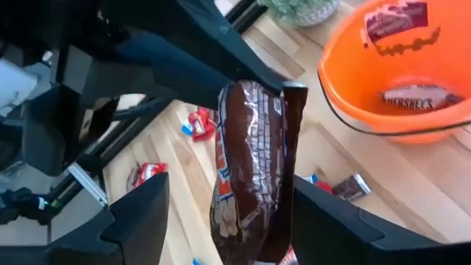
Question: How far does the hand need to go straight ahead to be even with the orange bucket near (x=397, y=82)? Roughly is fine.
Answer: 29 cm.

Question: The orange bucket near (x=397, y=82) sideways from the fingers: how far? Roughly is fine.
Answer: 25 cm to the right.

